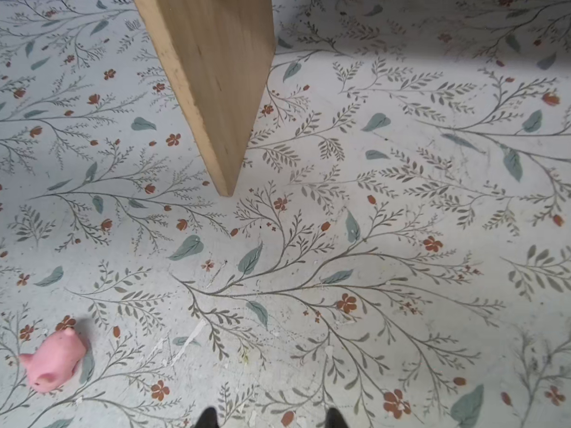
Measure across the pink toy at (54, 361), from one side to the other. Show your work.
True size ≈ 3.3 cm
Edge pixels: (41, 343), (67, 379)
Size in the image = √((67 - 41)² + (379 - 343)²) = 44 px
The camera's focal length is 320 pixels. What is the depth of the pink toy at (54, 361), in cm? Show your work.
Depth = focal length × true size / size in the image = 320 × 3.3 / 44 = 24.0 cm
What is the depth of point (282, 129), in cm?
33.7
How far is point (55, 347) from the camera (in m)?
0.245
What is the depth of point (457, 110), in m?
0.325
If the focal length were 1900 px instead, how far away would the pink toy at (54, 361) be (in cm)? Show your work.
Depth = focal length × true size / size in the image = 1900 × 3.3 / 44 = 142.5 cm
